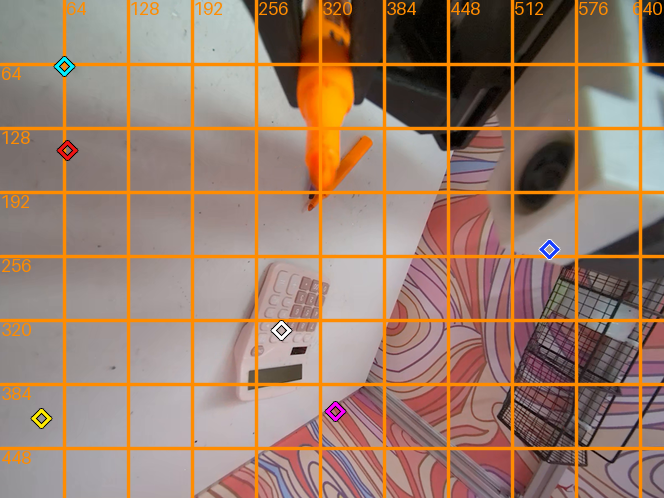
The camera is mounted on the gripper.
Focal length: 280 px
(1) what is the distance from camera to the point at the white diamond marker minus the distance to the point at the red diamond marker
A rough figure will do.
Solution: 7 inches
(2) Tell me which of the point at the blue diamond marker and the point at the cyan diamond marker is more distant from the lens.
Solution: The point at the cyan diamond marker
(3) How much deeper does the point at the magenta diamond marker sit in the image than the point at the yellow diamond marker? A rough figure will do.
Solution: 18 inches
